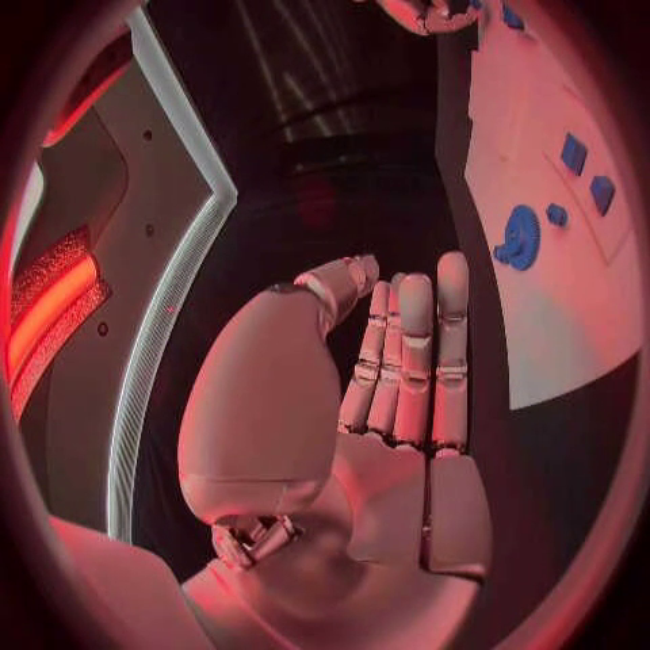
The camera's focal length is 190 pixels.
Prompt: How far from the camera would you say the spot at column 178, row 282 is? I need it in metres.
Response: about 1.004 metres

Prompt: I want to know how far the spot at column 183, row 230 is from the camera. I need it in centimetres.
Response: about 100.0 centimetres

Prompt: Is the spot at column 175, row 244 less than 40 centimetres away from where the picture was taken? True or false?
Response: false

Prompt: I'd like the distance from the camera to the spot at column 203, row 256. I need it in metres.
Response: about 1.120 metres

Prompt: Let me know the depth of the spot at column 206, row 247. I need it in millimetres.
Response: about 1121 millimetres

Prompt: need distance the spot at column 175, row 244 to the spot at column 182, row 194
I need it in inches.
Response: about 11.1 inches

